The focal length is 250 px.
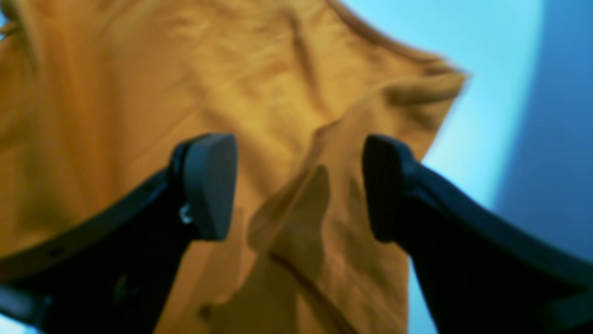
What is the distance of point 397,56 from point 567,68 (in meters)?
0.145

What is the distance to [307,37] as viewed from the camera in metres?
0.186

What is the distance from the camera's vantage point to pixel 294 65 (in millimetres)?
186

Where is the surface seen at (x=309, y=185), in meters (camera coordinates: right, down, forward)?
(0.007, 0.011, 0.152)

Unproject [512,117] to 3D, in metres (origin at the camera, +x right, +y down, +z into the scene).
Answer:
(0.163, -0.038, 0.191)

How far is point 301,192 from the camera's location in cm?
15.1

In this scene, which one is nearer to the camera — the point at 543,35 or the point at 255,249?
the point at 255,249

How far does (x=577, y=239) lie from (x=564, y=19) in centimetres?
18.3

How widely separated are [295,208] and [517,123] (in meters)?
0.182

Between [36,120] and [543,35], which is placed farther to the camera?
[543,35]

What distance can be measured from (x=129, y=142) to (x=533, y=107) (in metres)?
0.287

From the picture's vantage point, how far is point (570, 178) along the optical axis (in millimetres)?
187

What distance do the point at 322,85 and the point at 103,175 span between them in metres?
0.149

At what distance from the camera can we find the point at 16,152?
14.0 cm

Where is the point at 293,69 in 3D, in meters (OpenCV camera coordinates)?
(-0.002, -0.071, 0.185)

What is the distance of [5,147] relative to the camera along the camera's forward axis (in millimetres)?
140

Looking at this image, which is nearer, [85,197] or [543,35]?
[85,197]

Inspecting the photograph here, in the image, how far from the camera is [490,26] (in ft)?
0.668

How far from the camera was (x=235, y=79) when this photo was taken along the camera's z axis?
0.167 m

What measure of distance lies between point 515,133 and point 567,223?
0.074 metres

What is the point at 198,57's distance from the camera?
0.169 meters
